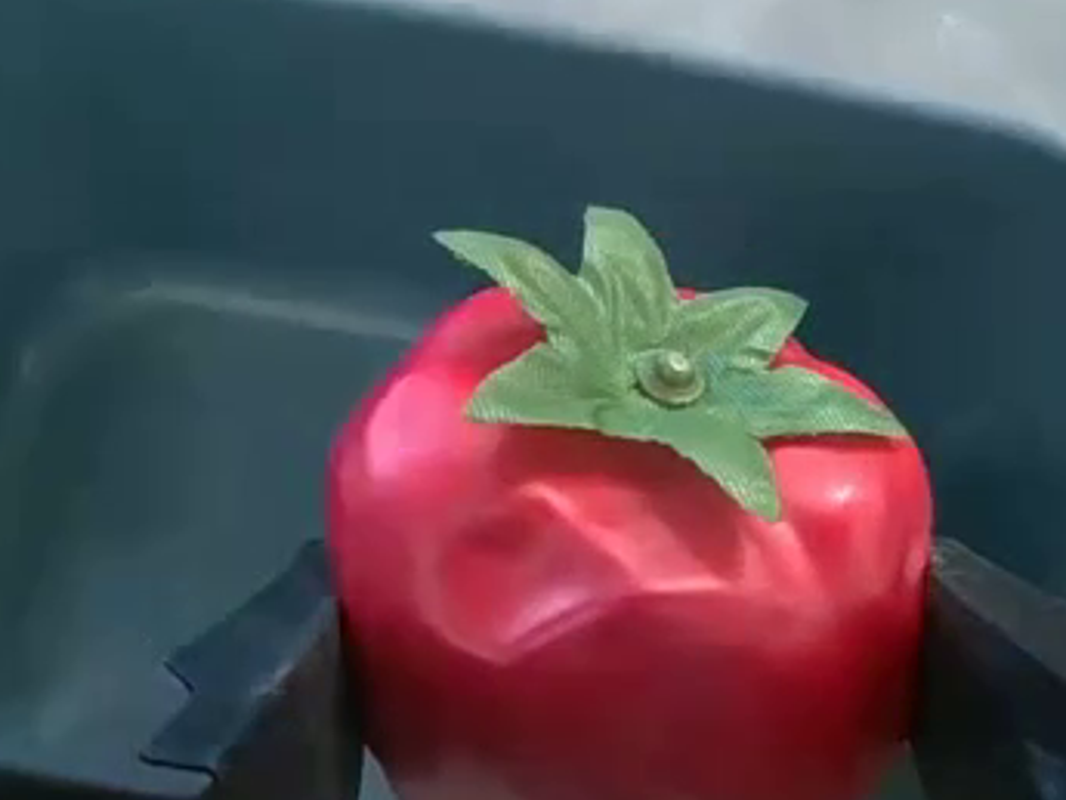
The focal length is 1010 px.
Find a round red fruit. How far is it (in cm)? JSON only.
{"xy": [622, 613], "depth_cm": 8.0}
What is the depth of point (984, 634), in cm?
8.6
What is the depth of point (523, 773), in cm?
8.7
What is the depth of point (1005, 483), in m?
0.17
